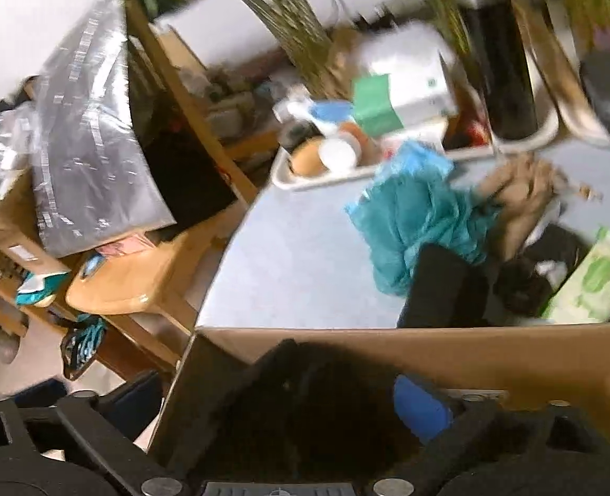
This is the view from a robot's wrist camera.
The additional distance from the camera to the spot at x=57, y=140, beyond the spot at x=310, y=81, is one hundred twenty-one millimetres.
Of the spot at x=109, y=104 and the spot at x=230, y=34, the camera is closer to the spot at x=109, y=104.
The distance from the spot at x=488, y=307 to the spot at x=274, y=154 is eight hundred eighty-two millimetres.
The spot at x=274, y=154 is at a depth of one thousand one hundred fifteen millimetres.
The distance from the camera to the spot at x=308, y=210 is five hundred fifty millimetres.
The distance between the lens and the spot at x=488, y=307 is three hundred thirty-four millimetres.
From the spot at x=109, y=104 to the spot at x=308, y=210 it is four hundred thirty-eight millimetres.
